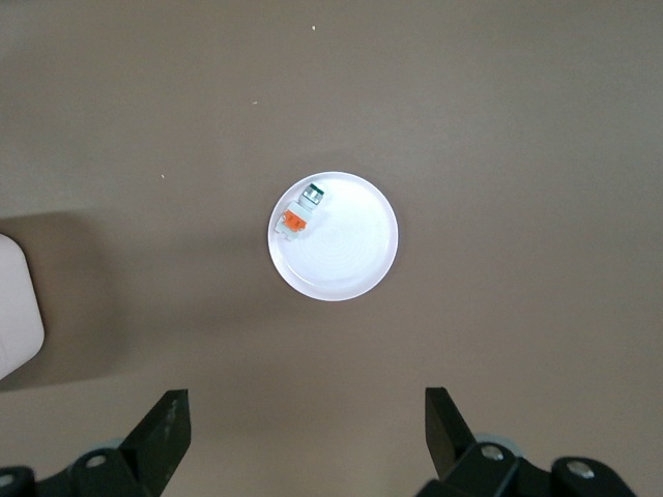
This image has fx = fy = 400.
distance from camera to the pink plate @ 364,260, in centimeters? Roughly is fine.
59

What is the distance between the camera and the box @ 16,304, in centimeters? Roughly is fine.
54

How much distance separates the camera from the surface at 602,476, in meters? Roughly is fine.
0.09

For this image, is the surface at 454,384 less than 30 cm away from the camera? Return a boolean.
False

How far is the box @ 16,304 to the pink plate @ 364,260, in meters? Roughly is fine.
0.48

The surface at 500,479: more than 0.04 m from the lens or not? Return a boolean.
True

